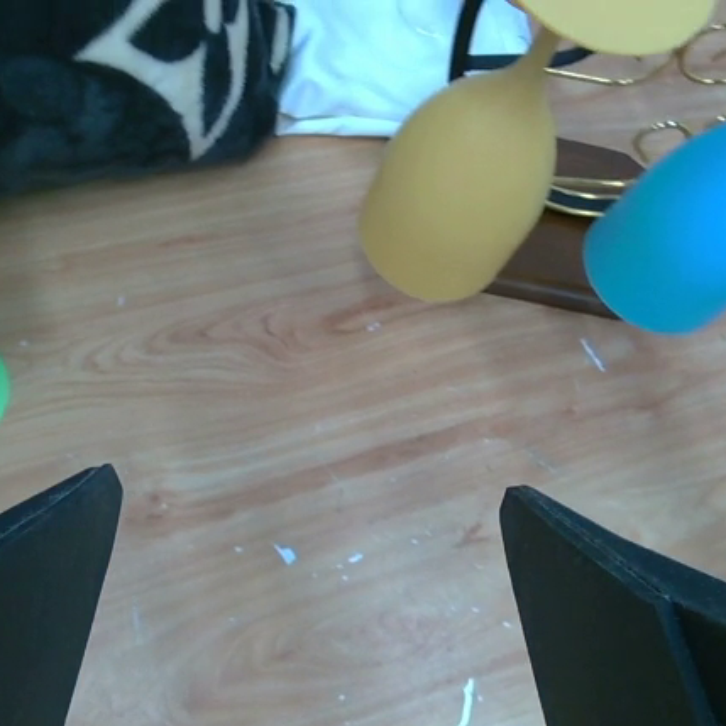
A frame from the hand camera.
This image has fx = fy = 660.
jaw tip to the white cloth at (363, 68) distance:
420 mm
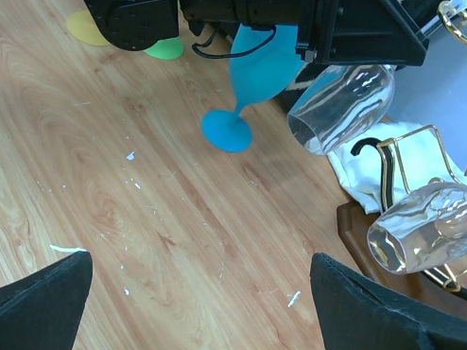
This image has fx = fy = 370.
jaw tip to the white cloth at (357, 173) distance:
447 mm
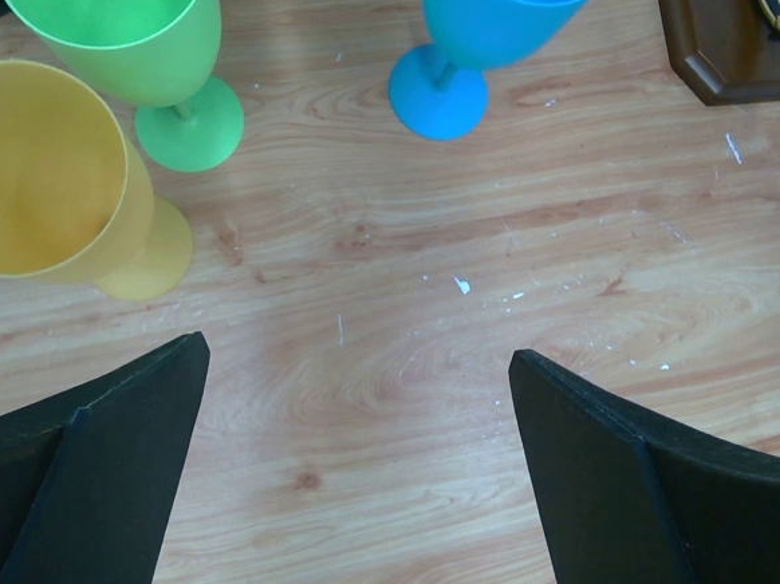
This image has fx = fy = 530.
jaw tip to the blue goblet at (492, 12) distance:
178 mm
